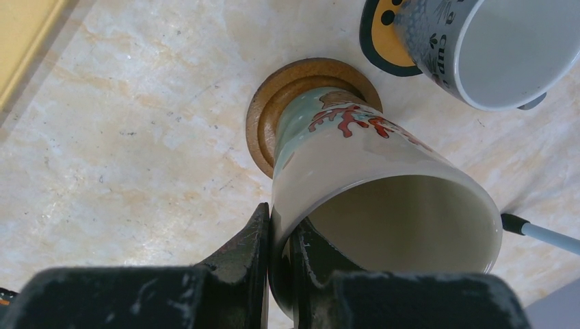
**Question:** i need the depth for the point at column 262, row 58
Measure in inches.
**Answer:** about 8.2 inches

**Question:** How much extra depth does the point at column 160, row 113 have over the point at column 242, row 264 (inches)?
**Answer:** about 5.8 inches

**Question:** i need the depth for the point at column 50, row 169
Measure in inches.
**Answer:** about 9.2 inches

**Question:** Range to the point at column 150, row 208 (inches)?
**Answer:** about 10.5 inches

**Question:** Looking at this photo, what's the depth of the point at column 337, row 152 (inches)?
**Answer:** about 4.6 inches

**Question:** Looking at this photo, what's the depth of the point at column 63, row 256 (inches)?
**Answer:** about 11.1 inches

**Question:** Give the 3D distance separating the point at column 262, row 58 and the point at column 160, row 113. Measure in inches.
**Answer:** about 3.4 inches

